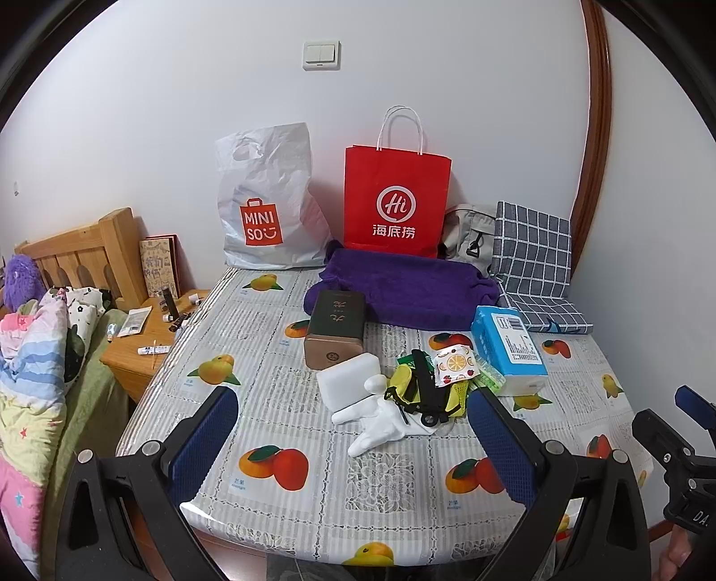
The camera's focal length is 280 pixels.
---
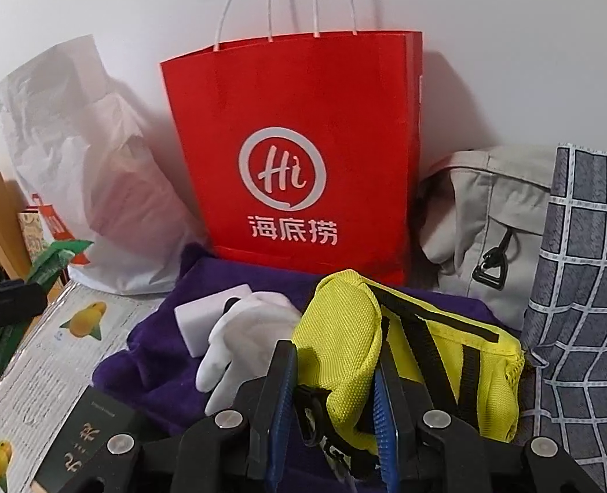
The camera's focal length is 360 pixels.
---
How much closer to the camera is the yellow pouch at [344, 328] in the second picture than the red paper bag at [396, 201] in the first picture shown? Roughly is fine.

445 millimeters

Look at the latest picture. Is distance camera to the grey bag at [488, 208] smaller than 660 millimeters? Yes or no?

yes

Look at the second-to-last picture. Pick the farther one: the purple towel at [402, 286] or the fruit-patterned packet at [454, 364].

the purple towel

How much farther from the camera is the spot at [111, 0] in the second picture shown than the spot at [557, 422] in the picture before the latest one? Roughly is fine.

52 millimeters

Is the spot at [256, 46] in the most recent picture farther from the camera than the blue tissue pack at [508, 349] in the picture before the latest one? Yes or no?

no

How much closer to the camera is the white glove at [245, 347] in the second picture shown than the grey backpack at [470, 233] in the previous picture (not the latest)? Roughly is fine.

329 millimeters

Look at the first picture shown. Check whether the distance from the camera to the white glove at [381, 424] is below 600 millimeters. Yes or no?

yes

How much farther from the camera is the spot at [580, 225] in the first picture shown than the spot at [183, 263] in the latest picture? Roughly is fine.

186 millimeters

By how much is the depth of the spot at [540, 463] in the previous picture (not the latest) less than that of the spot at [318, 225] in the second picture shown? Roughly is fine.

286 millimeters

